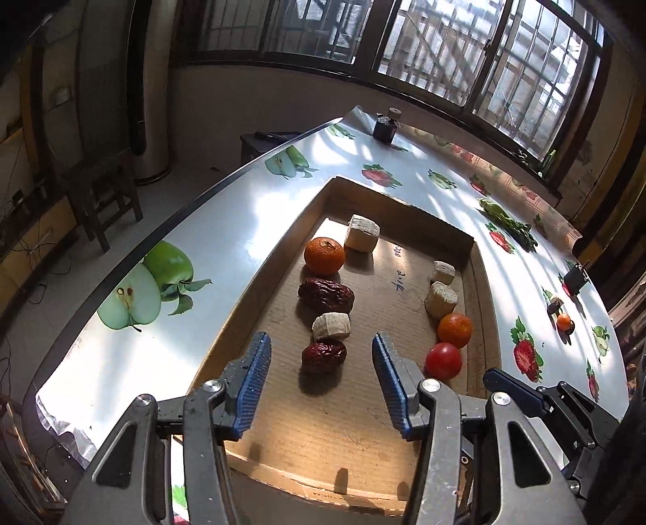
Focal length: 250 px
In three-dimensional space, how far apart are point (252, 229) and point (232, 278) in meters? Just the number.
0.063
Between point (451, 97) and point (449, 164), what's closest to the camera?
point (449, 164)
How far does point (232, 278) lie from the point of view of this shot in meters? Just the number.
0.203
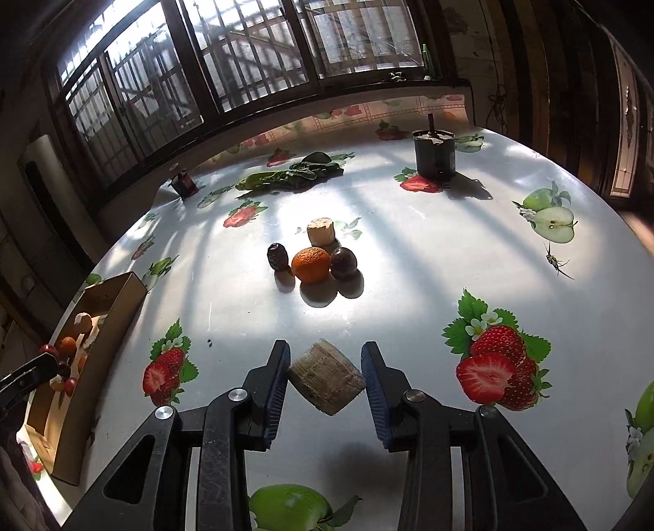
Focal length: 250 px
In three-dimensional space, how far apart are point (233, 93) and point (443, 358) in meters? Just the number.
1.537
Between point (310, 266) and point (443, 358), what's closest to the camera?
point (443, 358)
How far does point (176, 324) lie from the point of view of this shot in meters? Just the number.
0.226
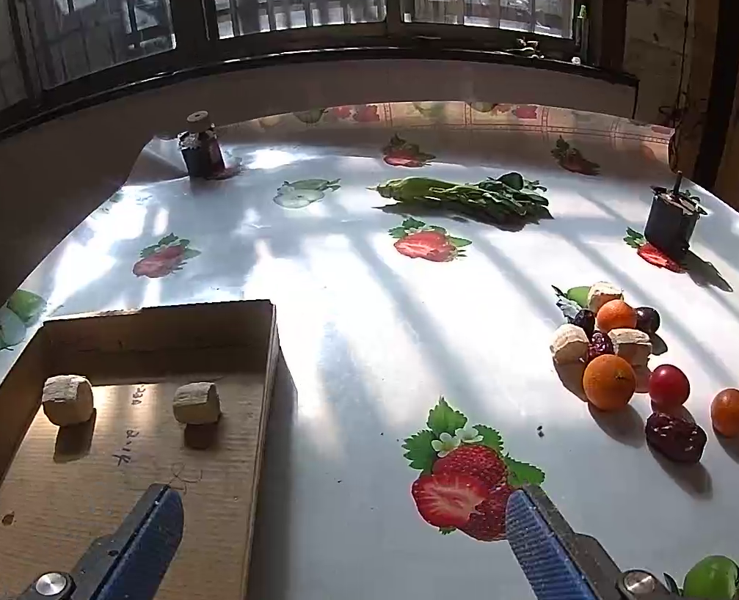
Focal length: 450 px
In three-dimensional space, how far apart are point (98, 377) and point (679, 359) in meters? Just the number.
0.451
Between point (679, 359) and point (136, 6), what's closest to the camera?
point (679, 359)
How far does point (551, 70) lie from the point of view of this shot in meters? Just the number.
1.157
